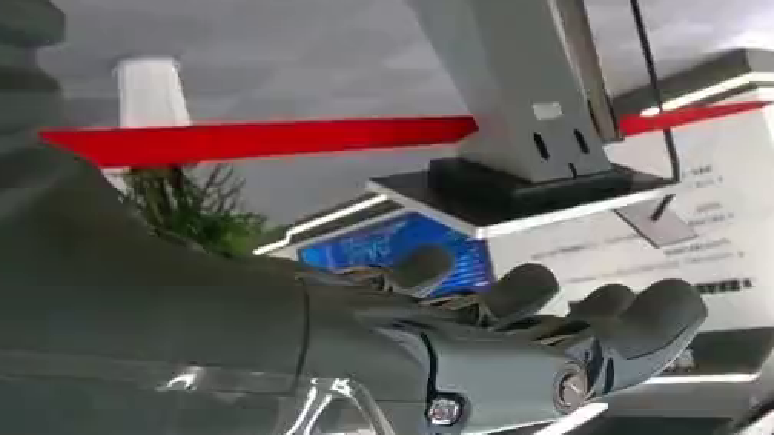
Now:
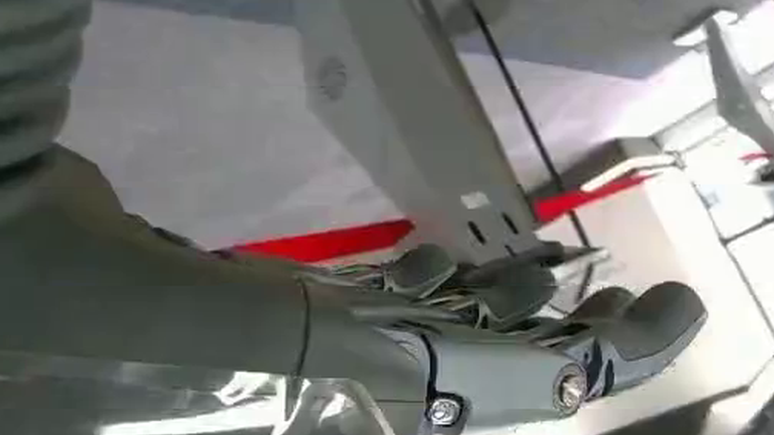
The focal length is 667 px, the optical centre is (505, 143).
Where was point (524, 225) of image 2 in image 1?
[596, 144]
